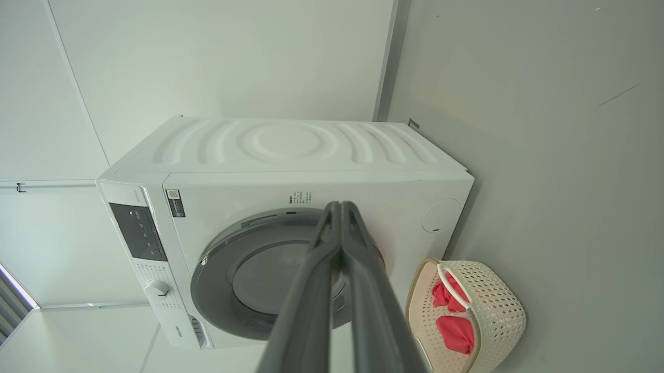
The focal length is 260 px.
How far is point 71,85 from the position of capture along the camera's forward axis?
2.265ft

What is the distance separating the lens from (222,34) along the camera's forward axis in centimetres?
68.4
